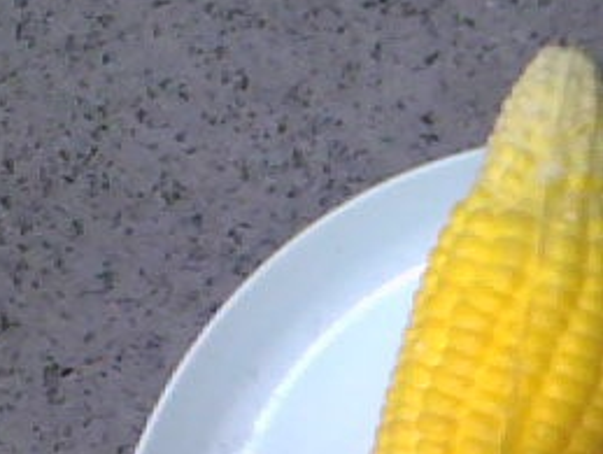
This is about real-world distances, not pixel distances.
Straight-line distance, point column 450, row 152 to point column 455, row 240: 53mm.
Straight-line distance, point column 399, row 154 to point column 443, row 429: 86mm.
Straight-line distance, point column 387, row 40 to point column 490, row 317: 92mm.
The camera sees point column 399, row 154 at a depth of 250mm.
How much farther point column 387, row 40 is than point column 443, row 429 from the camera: 80mm.
